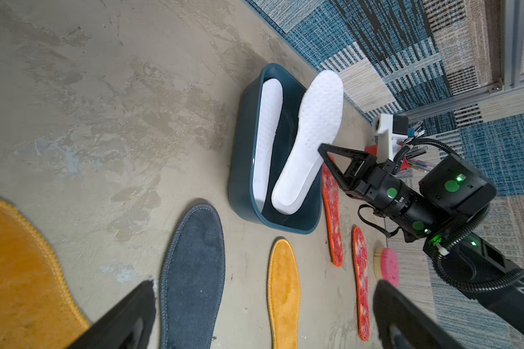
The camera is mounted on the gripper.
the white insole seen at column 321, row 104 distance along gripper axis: 12.4 in
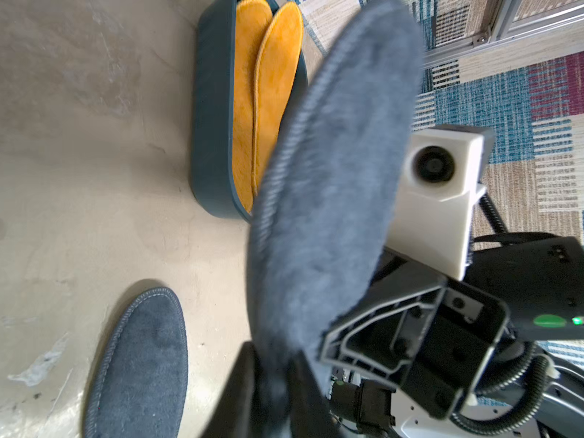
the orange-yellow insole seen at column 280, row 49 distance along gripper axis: 11.6 in
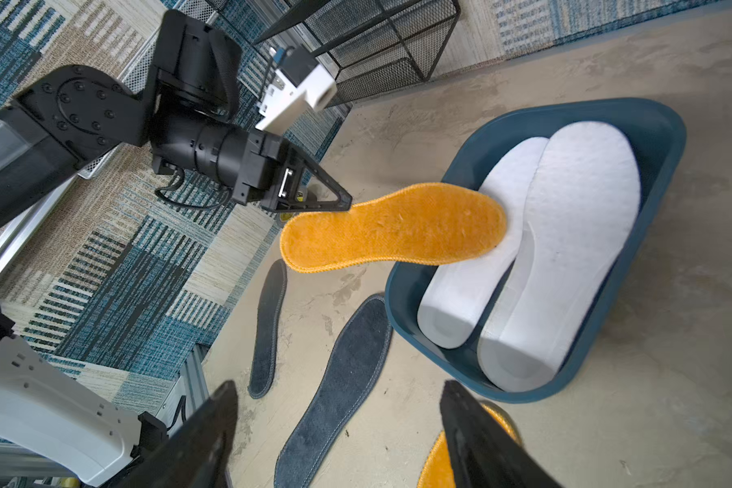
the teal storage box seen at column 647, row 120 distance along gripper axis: 6.6 in
